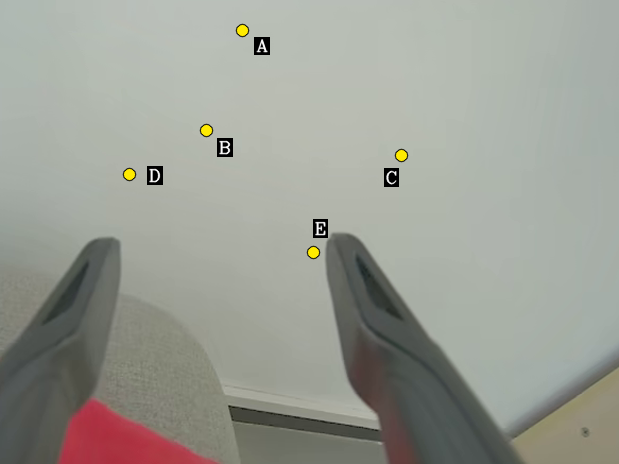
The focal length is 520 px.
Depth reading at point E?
0.553 m
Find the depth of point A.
0.397 m
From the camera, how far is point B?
0.439 m
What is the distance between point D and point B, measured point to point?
0.080 m
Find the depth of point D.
0.443 m
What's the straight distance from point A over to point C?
0.195 m
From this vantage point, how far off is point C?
0.507 m
